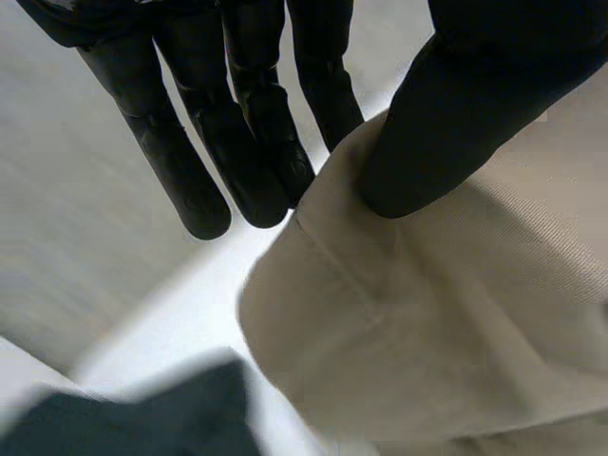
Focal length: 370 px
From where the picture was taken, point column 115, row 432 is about 0.364 metres away.
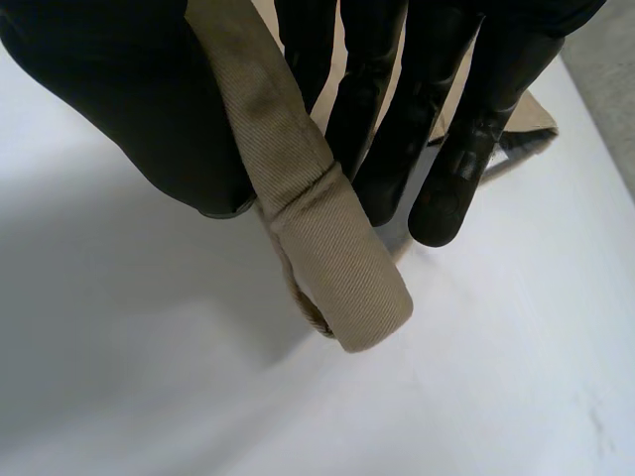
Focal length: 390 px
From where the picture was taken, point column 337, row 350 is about 0.186 metres away.
